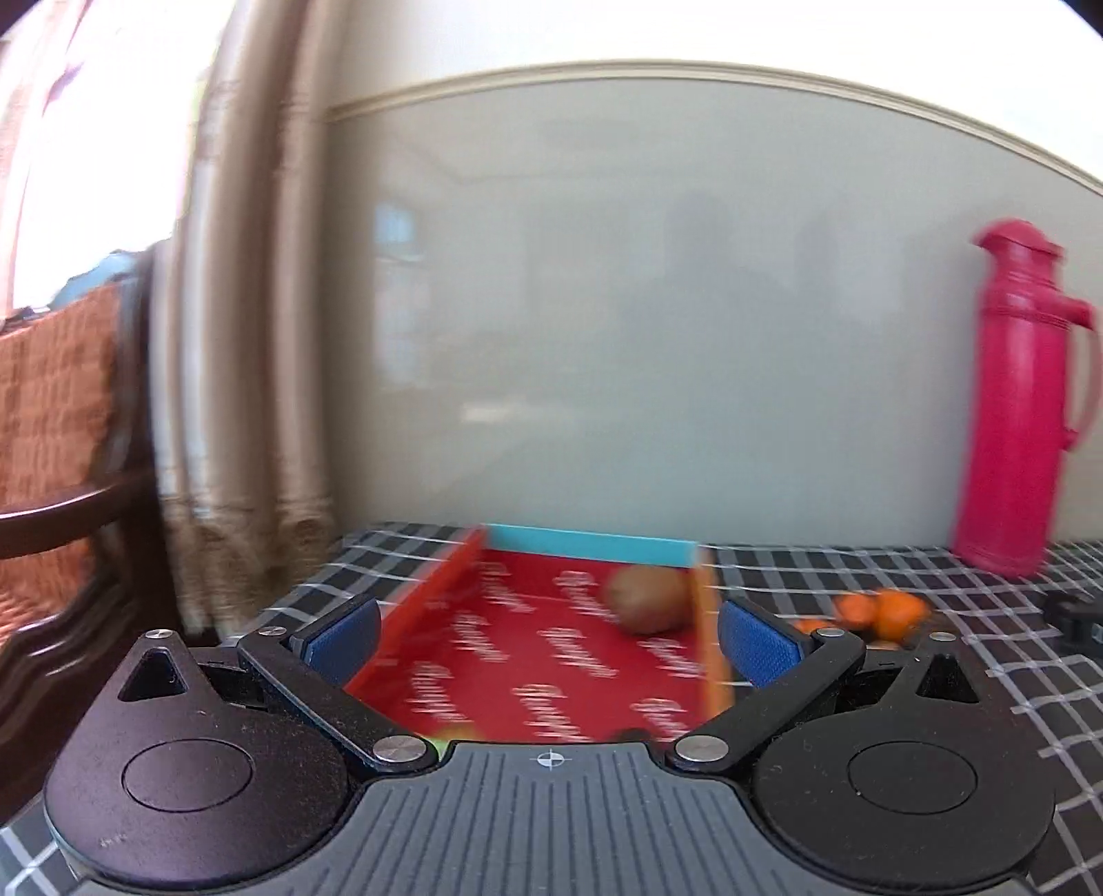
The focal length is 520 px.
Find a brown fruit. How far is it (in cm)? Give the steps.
Pixel: (649, 598)
Opposite edges: (641, 565), (653, 634)
Span in the image = √((653 − 641)² + (634 − 565)²) = 70 px
Actual span ≈ 4.8 cm
Distance from the camera = focal length × actual span / span in the image = 520 × 4.8 / 70 = 35.7 cm
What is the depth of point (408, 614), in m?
0.28
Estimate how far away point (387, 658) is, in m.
0.25
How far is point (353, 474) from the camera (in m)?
0.64
